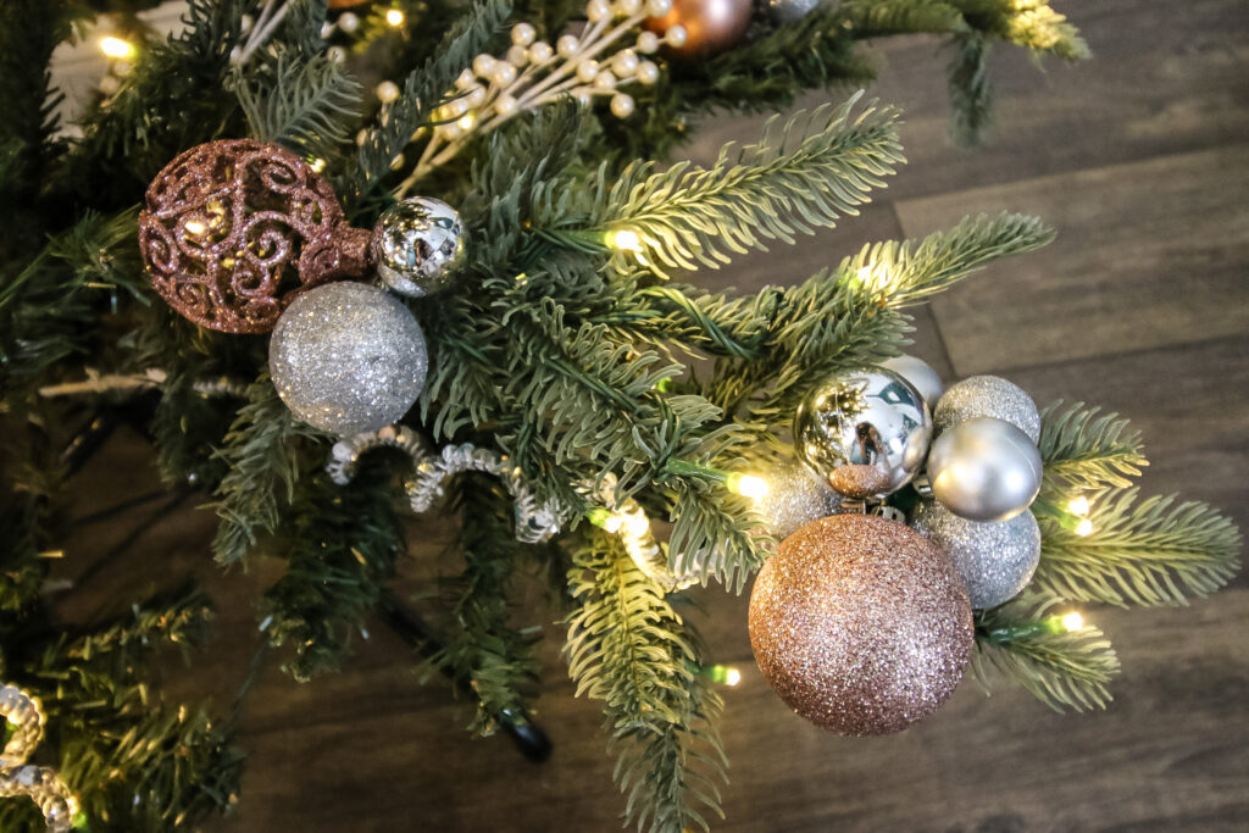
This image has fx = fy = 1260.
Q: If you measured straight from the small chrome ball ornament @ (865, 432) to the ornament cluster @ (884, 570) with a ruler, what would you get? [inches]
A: 1.7
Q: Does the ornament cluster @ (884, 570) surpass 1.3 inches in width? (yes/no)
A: Yes
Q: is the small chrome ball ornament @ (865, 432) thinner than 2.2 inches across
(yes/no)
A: Yes
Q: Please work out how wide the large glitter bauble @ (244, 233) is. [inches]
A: 2.4
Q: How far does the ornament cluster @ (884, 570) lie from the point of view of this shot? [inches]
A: 15.1
